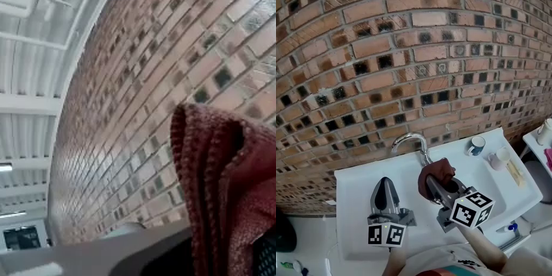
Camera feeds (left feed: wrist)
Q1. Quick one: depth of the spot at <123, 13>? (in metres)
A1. roughly 0.890 metres

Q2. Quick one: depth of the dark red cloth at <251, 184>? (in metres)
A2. roughly 0.072 metres

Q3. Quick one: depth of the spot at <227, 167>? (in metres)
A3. roughly 0.070 metres

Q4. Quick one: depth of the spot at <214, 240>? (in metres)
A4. roughly 0.073 metres

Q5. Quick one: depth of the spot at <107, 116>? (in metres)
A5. roughly 0.948 metres

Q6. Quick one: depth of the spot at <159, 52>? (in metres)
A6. roughly 0.588 metres

